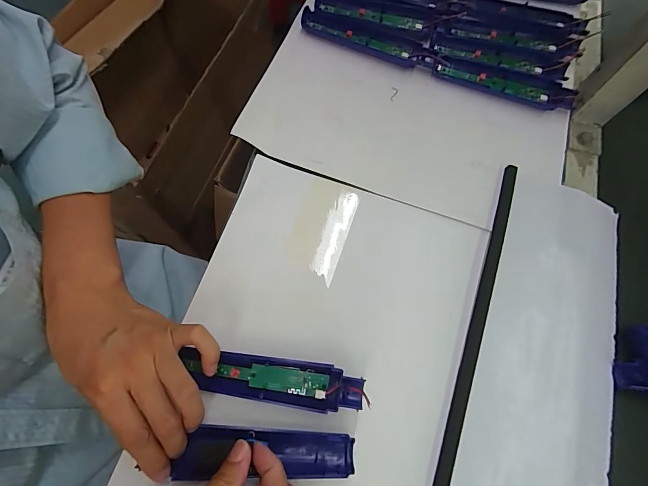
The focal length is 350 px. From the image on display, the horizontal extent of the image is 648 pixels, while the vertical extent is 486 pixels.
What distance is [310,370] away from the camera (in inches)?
12.17

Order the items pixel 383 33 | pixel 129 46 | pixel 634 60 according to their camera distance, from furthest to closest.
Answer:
pixel 129 46 → pixel 383 33 → pixel 634 60

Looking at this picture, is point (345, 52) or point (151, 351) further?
point (345, 52)

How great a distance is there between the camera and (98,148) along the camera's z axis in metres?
0.32

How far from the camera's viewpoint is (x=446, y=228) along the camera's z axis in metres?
0.38

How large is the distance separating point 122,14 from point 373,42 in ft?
2.44

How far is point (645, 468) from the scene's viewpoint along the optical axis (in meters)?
0.40

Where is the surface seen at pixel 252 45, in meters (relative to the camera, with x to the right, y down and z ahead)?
(-0.167, -0.462, 0.820)

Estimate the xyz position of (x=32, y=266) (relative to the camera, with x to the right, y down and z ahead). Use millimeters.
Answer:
(-227, 18, 273)

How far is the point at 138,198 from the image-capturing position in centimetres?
67.3

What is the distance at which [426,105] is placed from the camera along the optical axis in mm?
431

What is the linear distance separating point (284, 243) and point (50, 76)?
0.24m

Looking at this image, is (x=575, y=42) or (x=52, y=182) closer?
(x=52, y=182)

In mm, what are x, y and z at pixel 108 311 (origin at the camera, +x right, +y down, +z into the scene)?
(-167, 53, 271)

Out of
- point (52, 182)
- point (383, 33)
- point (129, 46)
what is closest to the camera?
point (52, 182)

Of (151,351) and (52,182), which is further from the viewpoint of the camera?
(52,182)

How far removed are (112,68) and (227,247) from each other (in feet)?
3.43

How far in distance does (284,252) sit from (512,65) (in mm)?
379

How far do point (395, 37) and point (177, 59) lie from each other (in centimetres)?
85.5

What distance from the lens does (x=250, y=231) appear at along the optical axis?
1.202 ft

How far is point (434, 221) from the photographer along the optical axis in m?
0.38

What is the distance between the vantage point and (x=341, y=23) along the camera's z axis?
1.491 feet

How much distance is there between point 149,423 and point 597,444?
37.0cm
